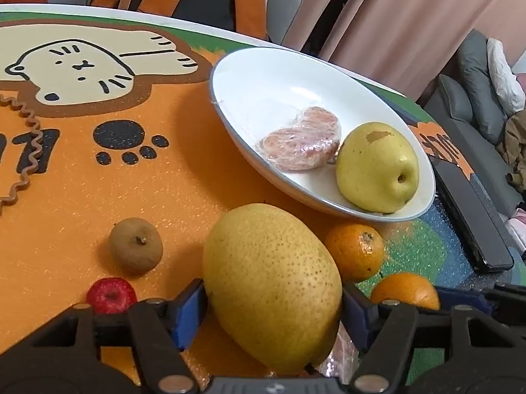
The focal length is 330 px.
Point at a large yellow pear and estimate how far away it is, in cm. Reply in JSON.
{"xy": [271, 279], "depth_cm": 12.2}
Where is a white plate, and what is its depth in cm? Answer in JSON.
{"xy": [258, 87], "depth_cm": 28.3}
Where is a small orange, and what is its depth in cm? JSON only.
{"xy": [356, 247], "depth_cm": 19.0}
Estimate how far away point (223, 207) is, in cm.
21.0
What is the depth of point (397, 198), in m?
0.213
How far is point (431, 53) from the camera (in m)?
1.674
